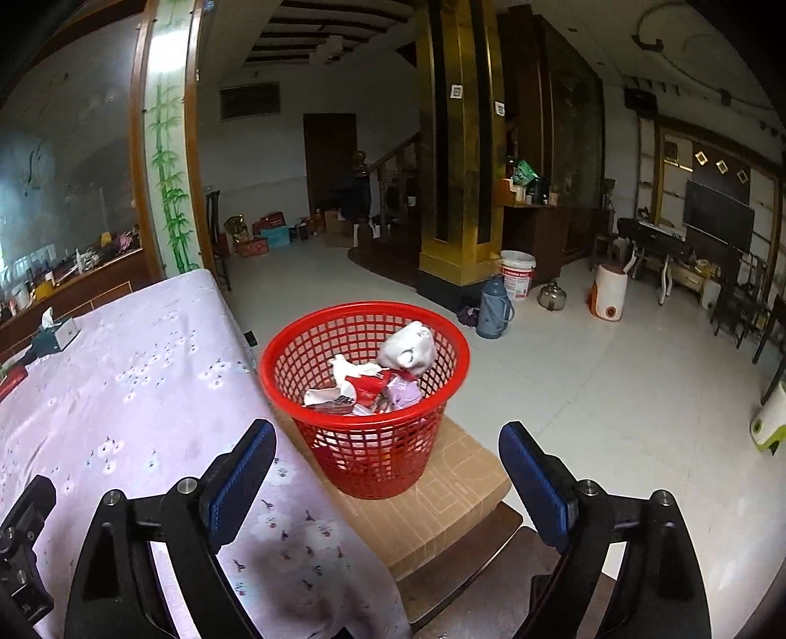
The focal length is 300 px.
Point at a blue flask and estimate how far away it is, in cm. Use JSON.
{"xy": [497, 311], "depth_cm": 167.2}
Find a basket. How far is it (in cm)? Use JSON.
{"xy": [375, 455], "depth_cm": 26.0}
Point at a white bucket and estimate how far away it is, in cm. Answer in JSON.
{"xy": [517, 265], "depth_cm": 207.0}
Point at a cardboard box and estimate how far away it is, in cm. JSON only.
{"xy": [407, 529], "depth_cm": 29.7}
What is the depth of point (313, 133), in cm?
395.7
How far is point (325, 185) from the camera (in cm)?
443.7
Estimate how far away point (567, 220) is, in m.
2.35
